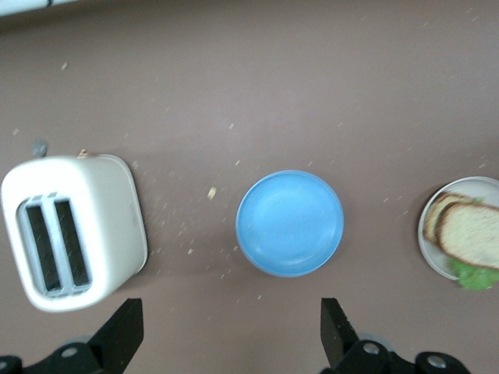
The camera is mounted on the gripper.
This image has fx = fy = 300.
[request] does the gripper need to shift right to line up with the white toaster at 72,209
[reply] No
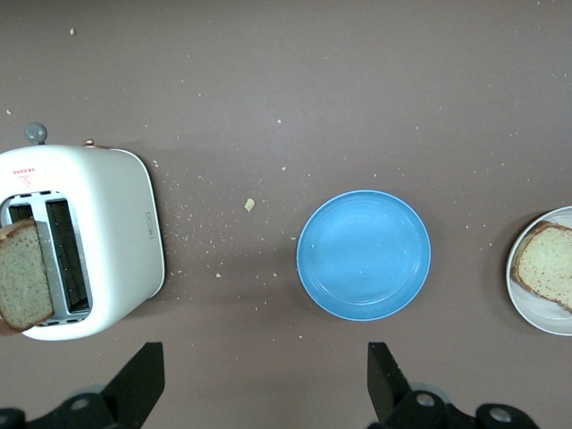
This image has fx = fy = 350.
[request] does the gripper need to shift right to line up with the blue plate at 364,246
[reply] Yes
